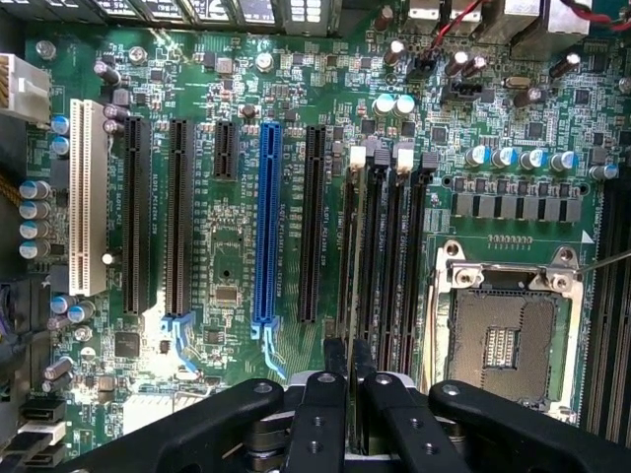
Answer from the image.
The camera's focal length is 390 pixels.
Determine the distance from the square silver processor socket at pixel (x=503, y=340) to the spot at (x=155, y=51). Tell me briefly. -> I'd say 21.4 cm.
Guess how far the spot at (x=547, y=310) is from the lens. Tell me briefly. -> Around 18.6 cm.
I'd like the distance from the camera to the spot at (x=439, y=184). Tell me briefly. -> The depth is 18.3 cm.
